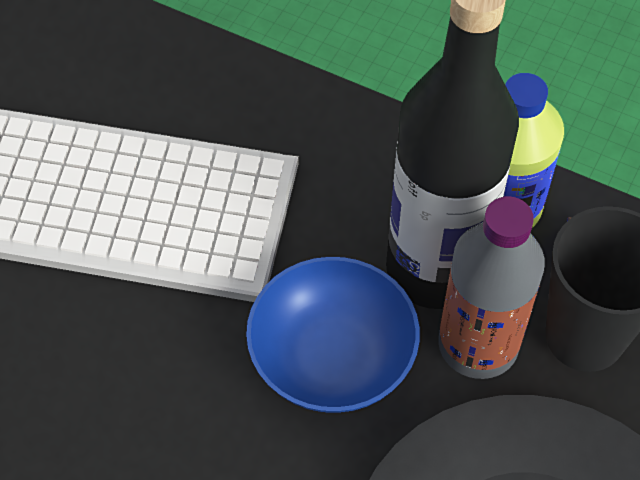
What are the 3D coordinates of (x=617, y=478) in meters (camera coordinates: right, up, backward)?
(0.203, -0.163, -0.849)

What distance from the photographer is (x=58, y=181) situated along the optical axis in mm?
972

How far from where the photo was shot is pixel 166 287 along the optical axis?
0.94 m

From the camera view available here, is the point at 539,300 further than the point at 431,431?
Yes

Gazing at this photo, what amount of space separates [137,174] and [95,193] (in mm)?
36

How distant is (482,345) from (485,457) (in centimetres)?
7.8

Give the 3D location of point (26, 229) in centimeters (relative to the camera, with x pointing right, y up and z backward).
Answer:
(-22.3, 0.8, -94.5)

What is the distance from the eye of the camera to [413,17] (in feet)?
6.54

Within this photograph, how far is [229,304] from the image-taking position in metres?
0.93

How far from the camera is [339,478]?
2.819ft

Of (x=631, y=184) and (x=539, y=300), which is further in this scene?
(x=631, y=184)

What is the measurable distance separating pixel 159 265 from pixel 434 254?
211 millimetres

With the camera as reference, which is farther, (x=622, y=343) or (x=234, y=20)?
(x=234, y=20)

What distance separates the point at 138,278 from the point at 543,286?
306 mm

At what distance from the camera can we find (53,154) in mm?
982

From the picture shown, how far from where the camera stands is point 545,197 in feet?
3.10

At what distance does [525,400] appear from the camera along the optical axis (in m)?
0.87
